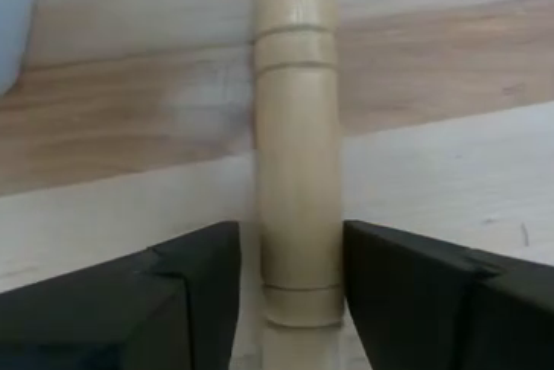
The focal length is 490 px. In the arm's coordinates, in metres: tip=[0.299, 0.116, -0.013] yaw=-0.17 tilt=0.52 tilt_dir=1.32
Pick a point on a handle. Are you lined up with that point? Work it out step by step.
Handle: pixel (297, 110)
Spot straight below the gripper: (292, 246)
Gap right in the image ≈ -0.001 m
Gap up in the image ≈ 0.027 m
Image right, in the arm's axes = (cos(yaw), sin(yaw)) = (cos(-0.17), sin(-0.17)) = (0.986, -0.169)
Image up, in the arm's axes = (-sin(yaw), cos(yaw)) = (0.169, 0.986)
Move = gap right * image right + gap up * image up = -0.001 * (0.986, -0.169) + 0.027 * (0.169, 0.986) = (0.004, 0.027) m
Target = tip + move = (0.299, 0.116) + (0.004, 0.027) = (0.303, 0.143) m
Length of the move = sqrt(0.004^2 + 0.027^2) = 0.027 m
Lined up (within 0.02 m)? 0.027 >= 0.02, so no
